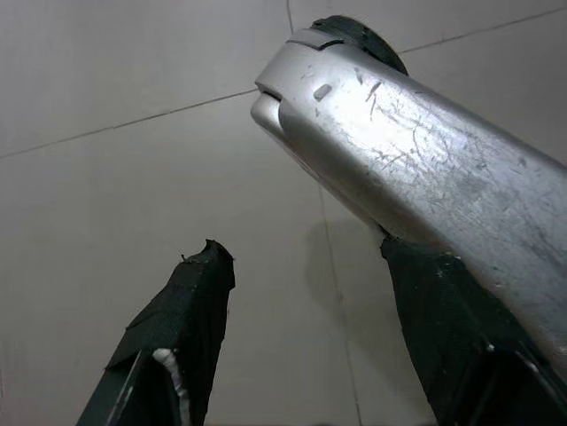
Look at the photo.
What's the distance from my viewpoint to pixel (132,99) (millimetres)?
around 544 mm
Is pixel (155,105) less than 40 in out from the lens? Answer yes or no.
yes
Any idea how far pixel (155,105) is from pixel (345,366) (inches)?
around 17.5 in
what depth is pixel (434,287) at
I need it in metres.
around 0.077 m
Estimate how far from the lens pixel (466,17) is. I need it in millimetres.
around 447 mm
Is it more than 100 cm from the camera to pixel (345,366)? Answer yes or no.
no
